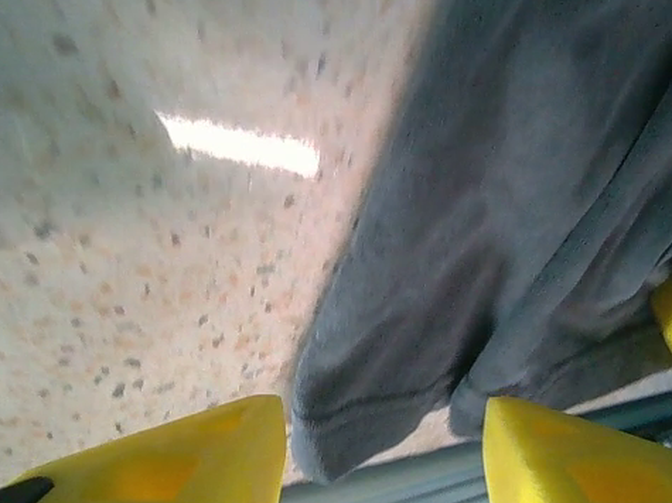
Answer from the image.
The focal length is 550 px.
please estimate depth for pixel (x=98, y=202)
Measure in millimetres. A rough figure will do. Tell me briefly.
Answer: Its depth is about 102 mm.
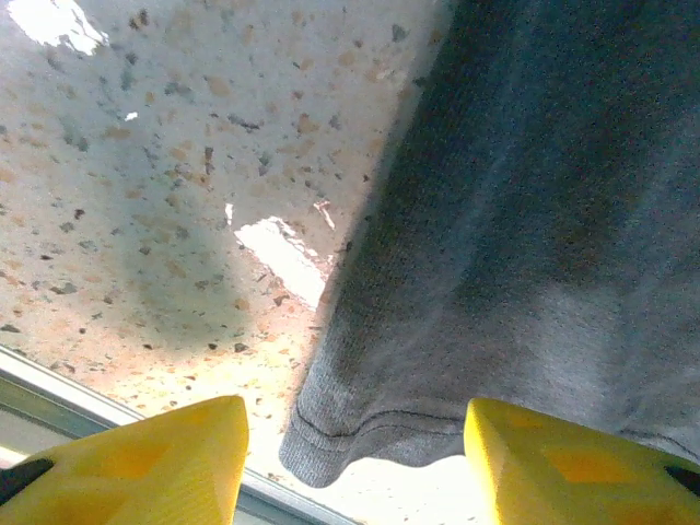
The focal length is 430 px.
please estimate depth for pixel (x=396, y=84)
Measure in millimetres. A rough figure will do. Tell me briefly.
Answer: Its depth is about 72 mm.
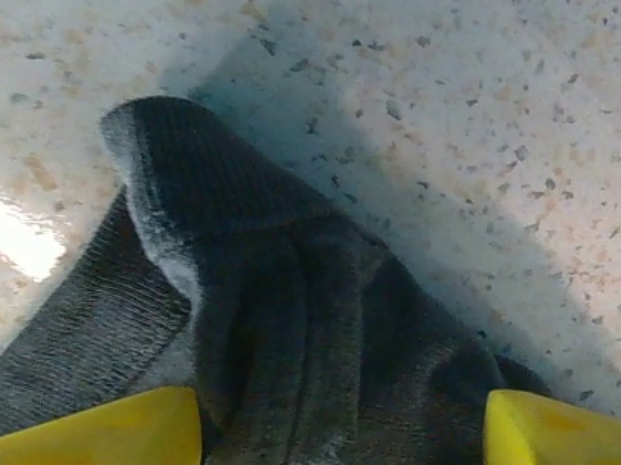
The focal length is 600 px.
please estimate depth for pixel (x=264, y=307)
Measure in millimetres. A rough figure will do. Tell me briefly.
Answer: Its depth is about 96 mm.
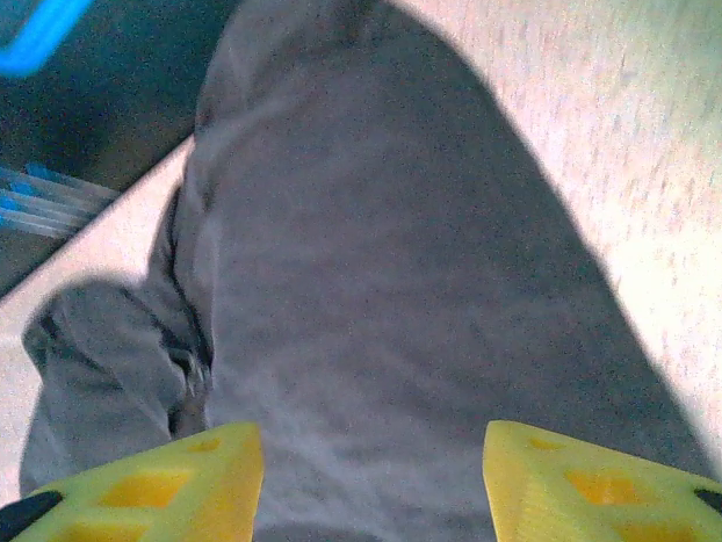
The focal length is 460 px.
please estimate depth for pixel (x=21, y=53)
Measure in millimetres. A rough figure will do. Tell me briefly.
Answer: Its depth is about 349 mm.
